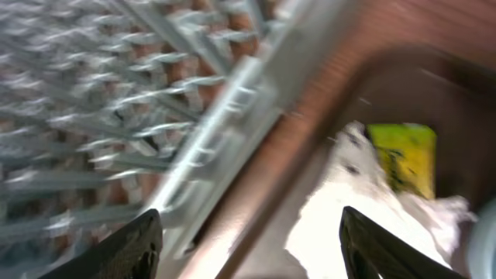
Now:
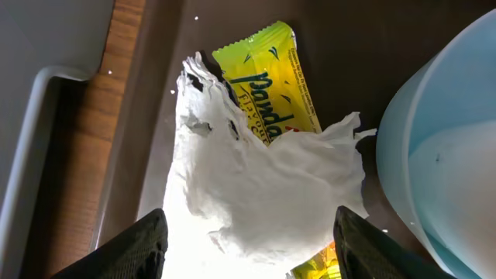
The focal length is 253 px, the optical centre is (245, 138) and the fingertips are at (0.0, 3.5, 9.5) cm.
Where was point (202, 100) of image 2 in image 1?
[357, 153]
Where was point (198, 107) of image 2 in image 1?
[352, 156]
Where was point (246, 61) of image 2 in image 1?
[393, 140]
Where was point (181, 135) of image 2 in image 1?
[332, 168]
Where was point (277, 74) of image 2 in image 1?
[412, 155]
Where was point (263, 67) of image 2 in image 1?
[404, 147]
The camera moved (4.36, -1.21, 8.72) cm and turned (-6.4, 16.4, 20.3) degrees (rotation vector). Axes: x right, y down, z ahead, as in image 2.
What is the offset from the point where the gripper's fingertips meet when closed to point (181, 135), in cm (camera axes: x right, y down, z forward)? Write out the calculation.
Match in image 1: (332, 168)
Lens distortion: small
Without the rotation = (332, 168) rotated by (6.4, -16.4, -20.3) degrees = (257, 121)
Parallax in x = 257 - 181 = 76 px
Pixels from centre = 257 - 245 = 12 px
Depth = (focal length * move right - pixels from centre * move ahead) / parallax = (253 * 4.36 - 12 * 8.72) / 76 = (1103.08 - 104.64) / 76 = 998.44 / 76 = 13.1 cm
Right of the camera = (x - centre x) * depth / focal length = (181 - 245) * 13.1 / 253 = -3.3 cm
Down from the camera = (y - centre y) * depth / focal length = (135 - 138) * 13.1 / 253 = -0.2 cm
Offset = (right, down, depth) - fingertips = (-3.3, -0.2, 13.1) - (0.0, 3.5, 9.5) = (-3.3, -3.7, 3.6) cm
Between the fingers? no
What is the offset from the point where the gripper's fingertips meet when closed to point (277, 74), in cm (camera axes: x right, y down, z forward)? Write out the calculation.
Match in image 1: (412, 155)
Lens distortion: small
Without the rotation = (412, 155) rotated by (6.4, -16.4, -20.3) degrees = (316, 86)
Parallax in x = 316 - 277 = 39 px
Pixels from centre = 316 - 245 = 71 px
Depth = (focal length * move right - pixels from centre * move ahead) / parallax = (253 * 4.36 - 71 * 8.72) / 39 = (1103.08 - 619.12) / 39 = 483.96 / 39 = 12.4 cm
Right of the camera = (x - centre x) * depth / focal length = (277 - 245) * 12.4 / 253 = 1.6 cm
Down from the camera = (y - centre y) * depth / focal length = (74 - 138) * 12.4 / 253 = -3.1 cm
Offset = (right, down, depth) - fingertips = (1.6, -3.1, 12.4) - (0.0, 3.5, 9.5) = (1.6, -6.6, 2.9) cm
Between the fingers? no
